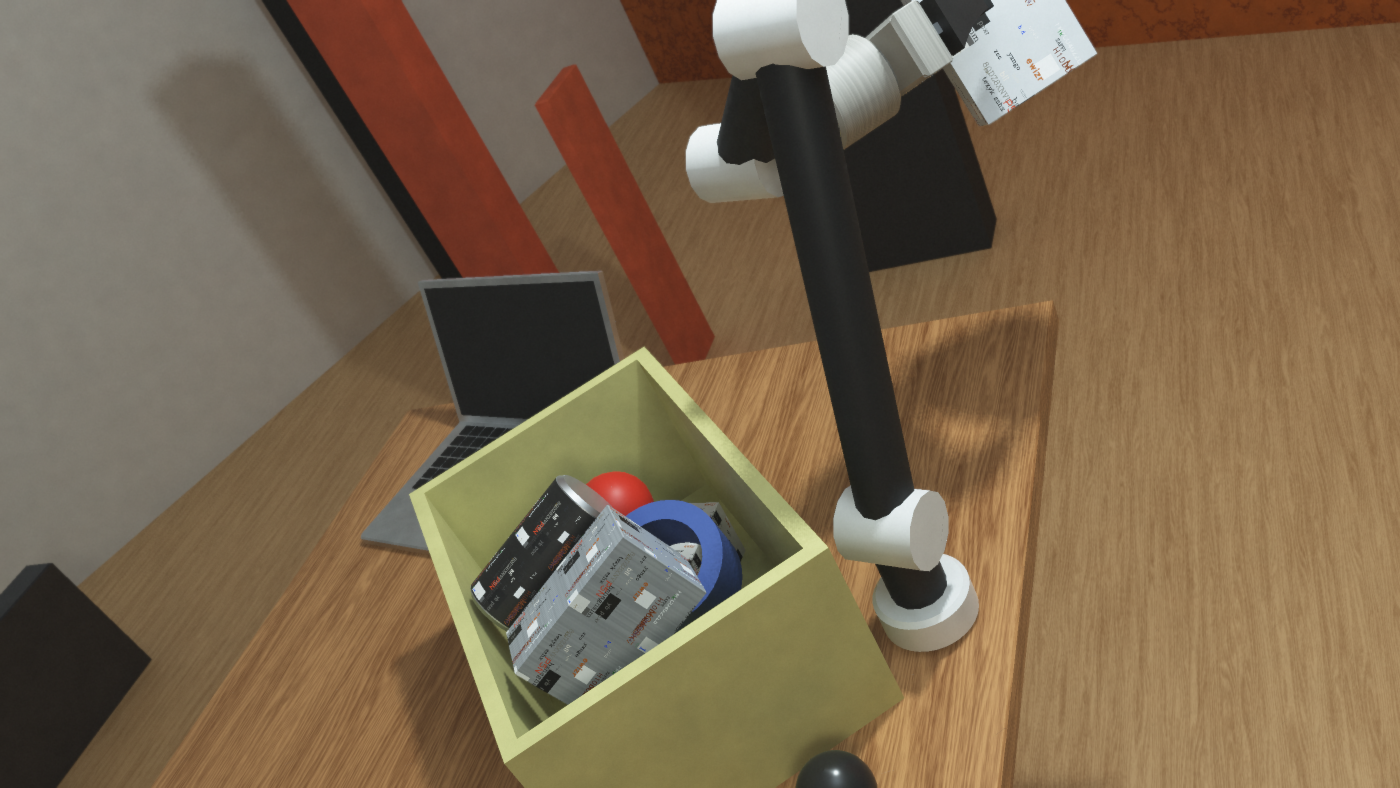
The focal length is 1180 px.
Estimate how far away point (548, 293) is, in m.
1.312
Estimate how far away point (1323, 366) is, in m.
2.185
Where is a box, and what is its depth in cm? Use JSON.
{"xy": [602, 608], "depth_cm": 83.9}
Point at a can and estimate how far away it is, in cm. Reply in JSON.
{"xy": [535, 549], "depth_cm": 92.5}
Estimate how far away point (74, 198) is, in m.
3.447
